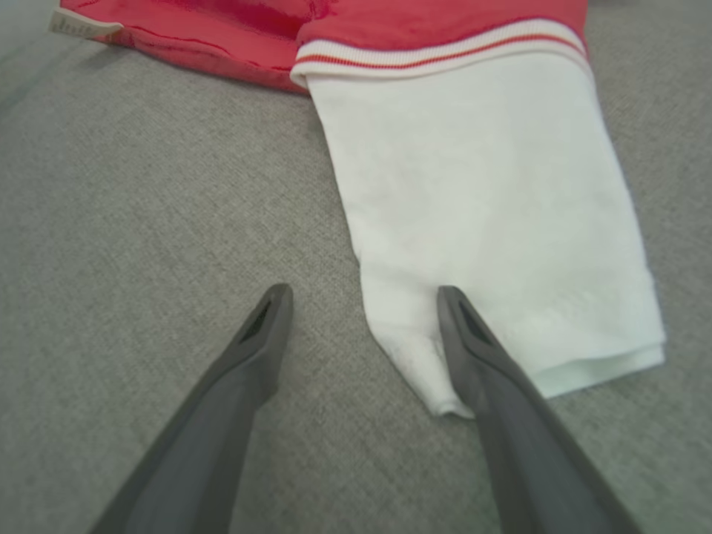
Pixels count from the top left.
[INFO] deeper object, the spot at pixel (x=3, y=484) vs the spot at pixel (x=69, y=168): the spot at pixel (x=69, y=168)
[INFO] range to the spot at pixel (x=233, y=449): 69 mm
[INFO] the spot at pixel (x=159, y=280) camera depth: 124 mm
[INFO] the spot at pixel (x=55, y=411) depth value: 105 mm
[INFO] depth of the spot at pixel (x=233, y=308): 115 mm
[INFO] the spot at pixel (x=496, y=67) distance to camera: 130 mm
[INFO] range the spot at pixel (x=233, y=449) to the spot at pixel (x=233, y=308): 52 mm
